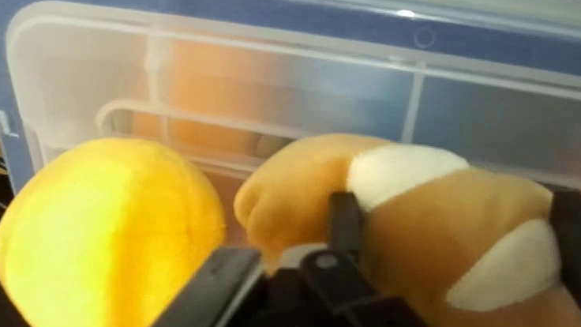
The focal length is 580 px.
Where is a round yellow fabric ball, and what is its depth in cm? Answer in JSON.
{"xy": [110, 246], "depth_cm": 15.8}
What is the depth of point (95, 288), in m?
0.159
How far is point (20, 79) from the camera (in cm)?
19.6
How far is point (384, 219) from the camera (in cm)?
16.2
